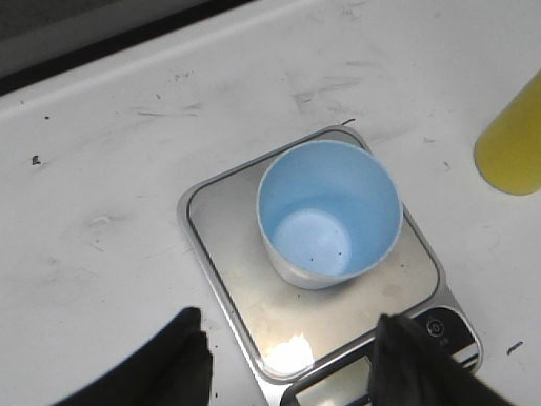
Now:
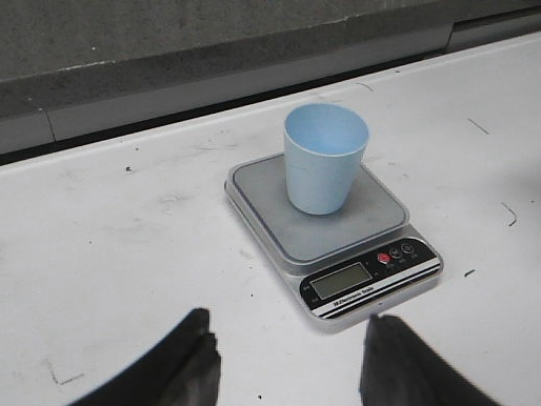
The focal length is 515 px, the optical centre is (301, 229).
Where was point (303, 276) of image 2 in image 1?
[286, 385]
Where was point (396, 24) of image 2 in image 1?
out of view
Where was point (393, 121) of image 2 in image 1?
[437, 49]
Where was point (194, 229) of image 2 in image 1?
[136, 278]
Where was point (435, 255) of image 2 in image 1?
[473, 338]
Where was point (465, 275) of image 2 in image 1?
[509, 351]
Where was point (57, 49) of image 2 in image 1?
out of view
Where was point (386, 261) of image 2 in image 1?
hidden
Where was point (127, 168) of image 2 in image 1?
[35, 159]
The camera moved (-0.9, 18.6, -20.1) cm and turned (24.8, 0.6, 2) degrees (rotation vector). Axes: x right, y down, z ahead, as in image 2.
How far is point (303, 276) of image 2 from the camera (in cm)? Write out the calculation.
Match in image 1: (286, 385)
Lens distortion: small
Without the rotation = (286, 385) rotated by (-24.8, -0.6, -2) degrees = (287, 688)
Shift in y = 688 - 276 = 412 px
Pixels from centre = 688 - 229 = 459 px
Depth = (focal length * move down - pixels from centre * move ahead) / shift = (515 * 18.6 - 459 * (-20.1)) / 412 = (9579 - (-9225.9)) / 412 = 18804.9 / 412 = 45.6 cm
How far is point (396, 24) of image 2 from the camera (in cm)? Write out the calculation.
Match in image 1: out of view, so can't triangulate
Estimated depth ≈ 71.5 cm
